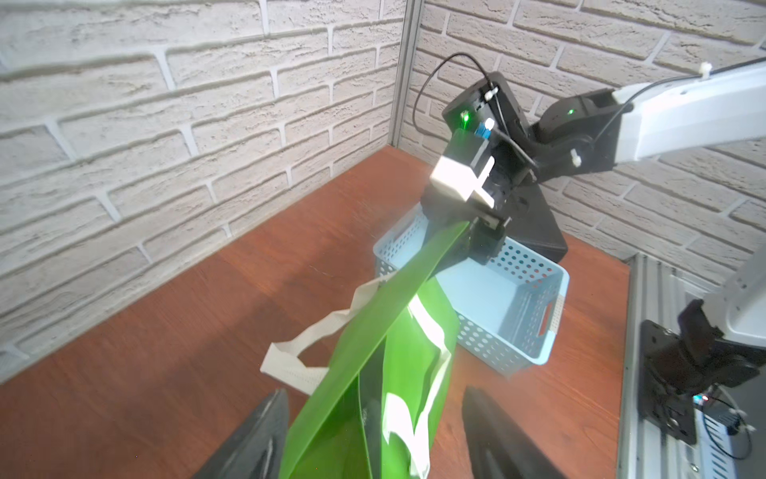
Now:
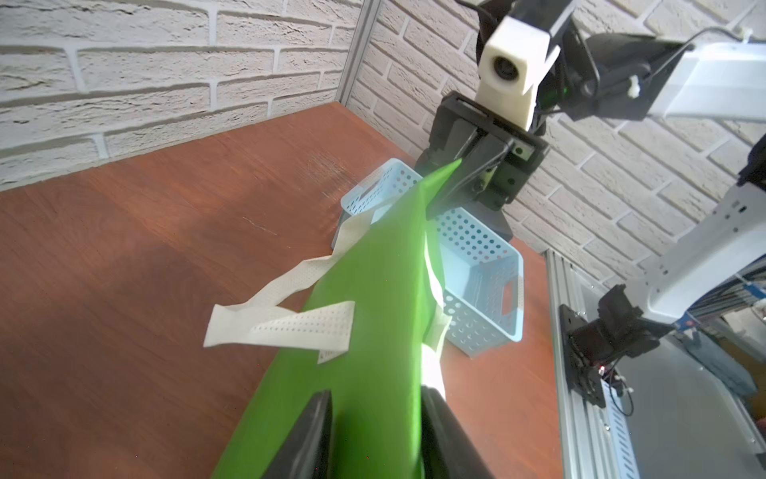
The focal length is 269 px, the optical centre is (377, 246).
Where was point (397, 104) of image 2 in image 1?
[442, 134]
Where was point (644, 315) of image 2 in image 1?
[726, 337]
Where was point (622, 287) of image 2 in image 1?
[700, 303]
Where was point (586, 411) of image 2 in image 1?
[665, 445]
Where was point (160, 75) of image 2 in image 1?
[255, 177]
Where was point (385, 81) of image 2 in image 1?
[428, 117]
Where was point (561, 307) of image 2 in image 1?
[645, 323]
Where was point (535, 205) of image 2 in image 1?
[609, 207]
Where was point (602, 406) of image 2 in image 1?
[691, 443]
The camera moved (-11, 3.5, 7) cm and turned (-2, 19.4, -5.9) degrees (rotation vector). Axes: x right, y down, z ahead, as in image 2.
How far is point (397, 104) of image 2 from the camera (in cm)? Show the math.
Same point in image 1: (442, 134)
Lens distortion: small, but non-square pixels can throw off triangulation
Depth by eye ≈ 76.9 cm
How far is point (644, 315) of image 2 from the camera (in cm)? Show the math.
Same point in image 1: (726, 337)
Lens distortion: small
With the camera's turn undone = (726, 337) rotated by (2, -19.4, 5.9) degrees = (543, 326)
Shift in x = 543 − 644 = -101 px
Pixels from centre = 543 − 377 = 166 px
Depth = (focal length × move right − pixels from centre × move ahead) ÷ shift = (269 × (-11) − 166 × 7) ÷ (-101) = (-2959 − 1162) ÷ (-101) = -4121 ÷ (-101) = 40.8 cm
